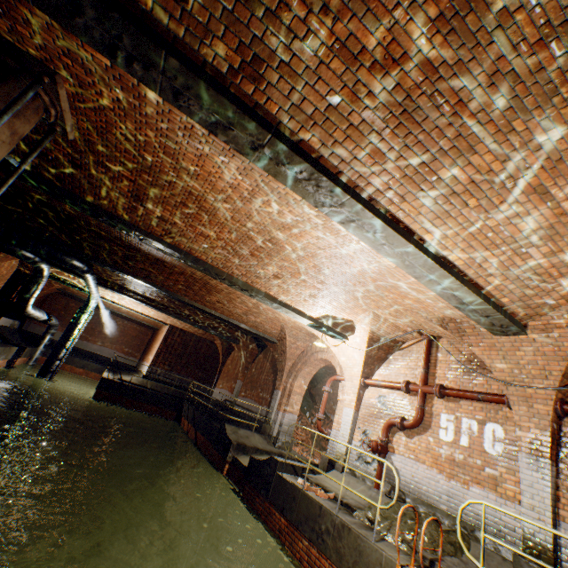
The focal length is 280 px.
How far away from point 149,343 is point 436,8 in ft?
97.5

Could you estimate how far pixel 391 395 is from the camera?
8680mm

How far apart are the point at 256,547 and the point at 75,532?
926 centimetres

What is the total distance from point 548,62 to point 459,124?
71cm

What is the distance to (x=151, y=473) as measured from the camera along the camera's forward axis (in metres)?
16.7

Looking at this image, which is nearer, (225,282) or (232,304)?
(225,282)

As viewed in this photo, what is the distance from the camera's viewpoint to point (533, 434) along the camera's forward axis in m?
5.45

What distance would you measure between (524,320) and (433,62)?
510cm

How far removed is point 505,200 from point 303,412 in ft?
52.7

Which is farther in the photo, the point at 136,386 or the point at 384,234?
the point at 136,386

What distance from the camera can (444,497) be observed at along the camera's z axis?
21.0ft

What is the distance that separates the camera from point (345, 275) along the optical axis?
6.67 m

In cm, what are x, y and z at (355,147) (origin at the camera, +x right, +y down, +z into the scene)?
(84, -160, 333)

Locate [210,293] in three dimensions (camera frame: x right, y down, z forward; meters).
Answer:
(-2.93, 0.37, 11.38)

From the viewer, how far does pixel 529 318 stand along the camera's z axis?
5324mm

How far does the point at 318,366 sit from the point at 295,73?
12.1 metres

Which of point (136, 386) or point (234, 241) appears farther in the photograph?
point (136, 386)

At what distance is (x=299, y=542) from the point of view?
20.7 ft

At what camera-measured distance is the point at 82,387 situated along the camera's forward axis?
2378 centimetres

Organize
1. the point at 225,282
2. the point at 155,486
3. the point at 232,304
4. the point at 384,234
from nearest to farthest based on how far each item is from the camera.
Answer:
the point at 384,234 < the point at 225,282 < the point at 232,304 < the point at 155,486

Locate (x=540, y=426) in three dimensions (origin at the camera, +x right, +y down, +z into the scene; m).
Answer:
(4.89, 2.71, 5.41)

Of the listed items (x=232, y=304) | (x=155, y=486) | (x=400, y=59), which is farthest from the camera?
(x=155, y=486)

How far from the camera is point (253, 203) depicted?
5.22 meters
